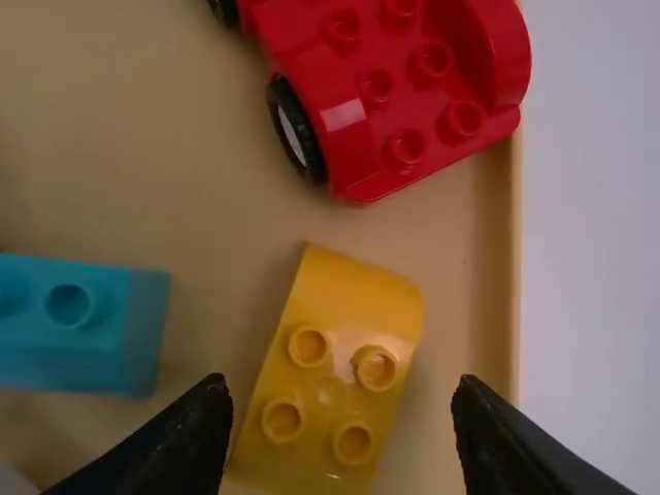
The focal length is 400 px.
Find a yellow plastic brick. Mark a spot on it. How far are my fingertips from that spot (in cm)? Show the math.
Where the fingertips would meet: at (340, 397), depth ≈ 9.5 cm
Yellow plastic brick: at (330, 388), depth ≈ 9.2 cm
Forward = object depth − fingertip depth = 9.2 − 9.5 = -0.3 cm
Right of the fingertips ≈ -0.2 cm
Down from the fingertips ≈ -0.3 cm
Total distance = √(forward² + right² + down²) = √((-0.3)² + (-0.2)² + (-0.3)²) = 0.5 cm
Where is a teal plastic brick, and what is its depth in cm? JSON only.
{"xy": [87, 325], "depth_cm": 7.6}
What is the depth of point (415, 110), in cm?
9.7
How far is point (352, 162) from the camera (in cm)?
9.3
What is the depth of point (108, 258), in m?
0.11
